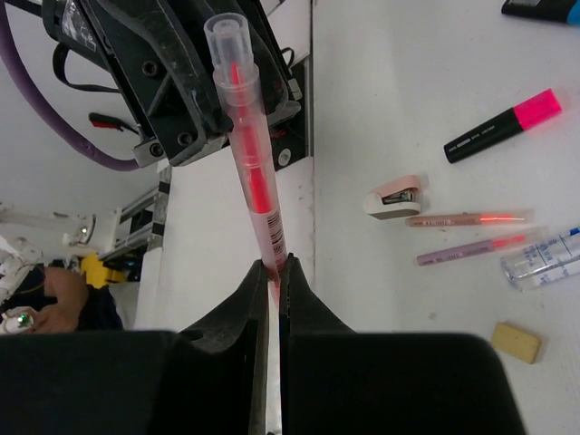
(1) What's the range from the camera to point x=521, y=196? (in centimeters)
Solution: around 32.9 cm
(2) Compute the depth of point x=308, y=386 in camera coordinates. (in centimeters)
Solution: around 3.1 cm
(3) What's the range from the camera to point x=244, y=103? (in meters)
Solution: around 0.077 m
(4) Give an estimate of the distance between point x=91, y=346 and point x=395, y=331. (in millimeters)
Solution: around 392 mm
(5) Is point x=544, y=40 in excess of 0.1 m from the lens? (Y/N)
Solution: Y
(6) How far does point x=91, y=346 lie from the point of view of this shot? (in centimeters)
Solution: around 3.3 cm
